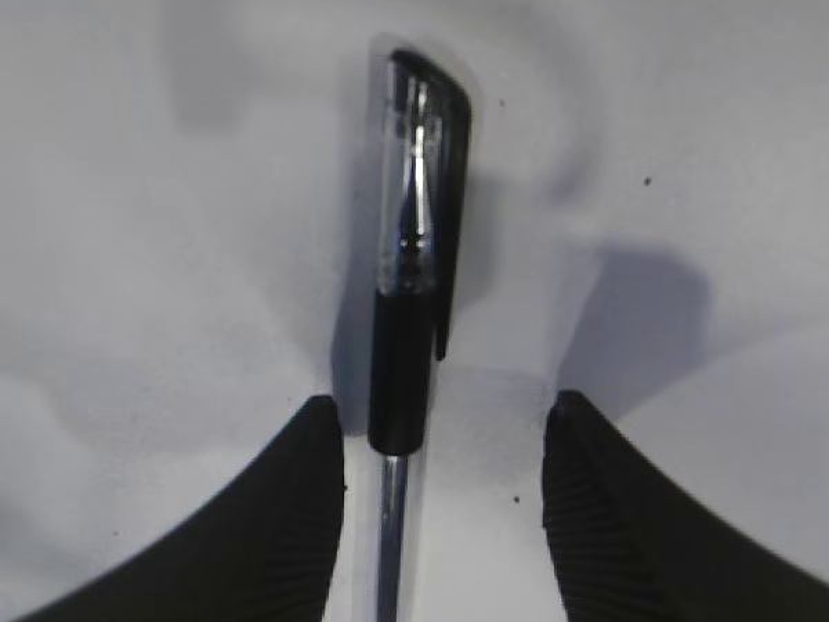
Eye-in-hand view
tool tip to the pen seen at (429, 116):
52 millimeters
